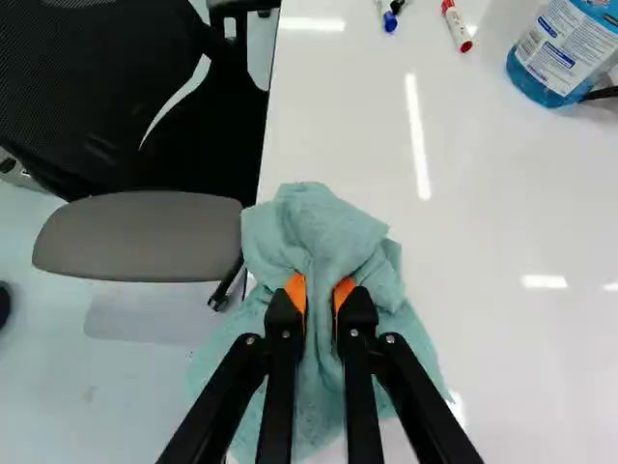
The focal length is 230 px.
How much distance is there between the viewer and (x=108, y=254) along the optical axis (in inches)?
8.89

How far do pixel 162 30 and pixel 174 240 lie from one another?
1.568 ft

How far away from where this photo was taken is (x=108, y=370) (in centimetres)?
88.3

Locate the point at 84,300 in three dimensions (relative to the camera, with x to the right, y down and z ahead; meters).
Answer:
(-1.005, 0.252, 0.969)

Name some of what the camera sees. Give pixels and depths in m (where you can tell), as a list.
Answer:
- green towel (323, 222)
- black chair (145, 233): 0.232 m
- blue-capped marker (388, 18): 0.337 m
- red-capped marker (459, 29): 0.333 m

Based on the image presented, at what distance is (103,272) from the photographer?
0.220 meters

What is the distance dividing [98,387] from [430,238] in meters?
1.284

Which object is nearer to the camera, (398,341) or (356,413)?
(356,413)

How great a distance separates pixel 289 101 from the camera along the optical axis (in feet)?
0.977

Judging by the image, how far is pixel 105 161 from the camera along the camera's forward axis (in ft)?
1.272

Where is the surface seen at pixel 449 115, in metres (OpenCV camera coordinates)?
(0.166, -0.160, 0.290)

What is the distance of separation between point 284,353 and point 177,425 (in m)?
1.062

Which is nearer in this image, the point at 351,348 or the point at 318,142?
the point at 351,348

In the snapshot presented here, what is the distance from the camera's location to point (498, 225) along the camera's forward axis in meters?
0.239

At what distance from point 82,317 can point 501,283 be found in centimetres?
140.2

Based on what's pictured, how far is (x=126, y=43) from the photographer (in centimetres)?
37.0

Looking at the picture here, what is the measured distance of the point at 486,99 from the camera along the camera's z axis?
0.300m

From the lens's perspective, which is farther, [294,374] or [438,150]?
[438,150]
